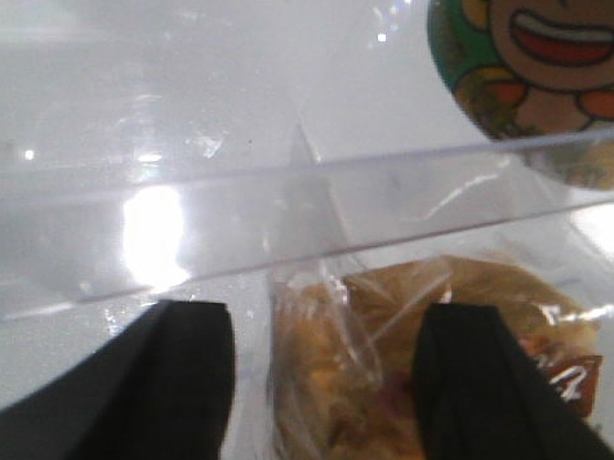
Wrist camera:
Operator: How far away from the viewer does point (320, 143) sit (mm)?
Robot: 373 mm
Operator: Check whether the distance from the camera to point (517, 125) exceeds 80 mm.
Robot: yes
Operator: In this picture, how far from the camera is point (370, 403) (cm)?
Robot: 12.7 cm
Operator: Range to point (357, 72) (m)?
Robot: 0.412 m
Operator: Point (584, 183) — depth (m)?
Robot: 0.142 m
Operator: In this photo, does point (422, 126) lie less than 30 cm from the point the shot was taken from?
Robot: no
